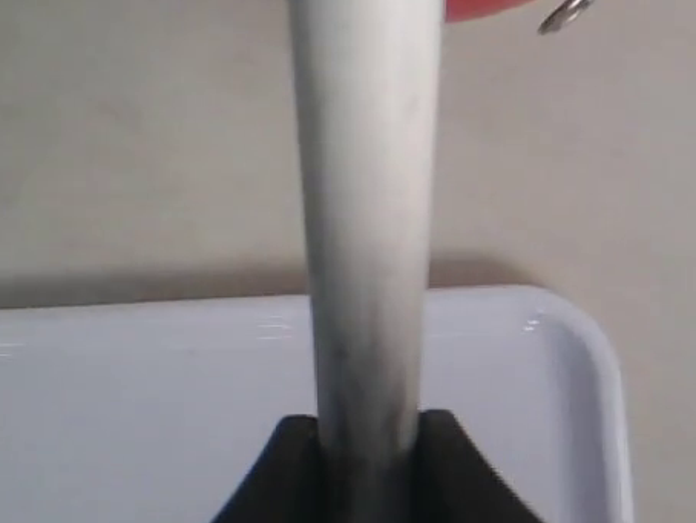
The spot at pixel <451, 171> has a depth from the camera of 24.2 centimetres.
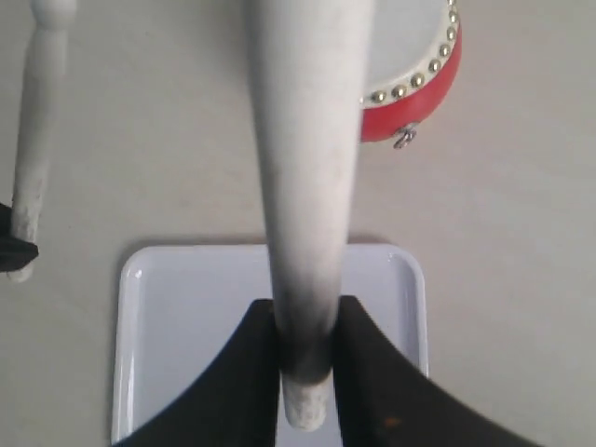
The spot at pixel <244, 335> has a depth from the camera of 9.6 centimetres.
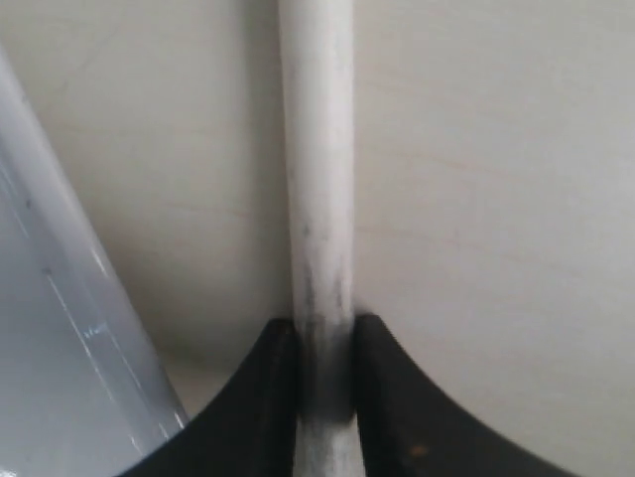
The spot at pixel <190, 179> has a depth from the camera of 10.9 centimetres.
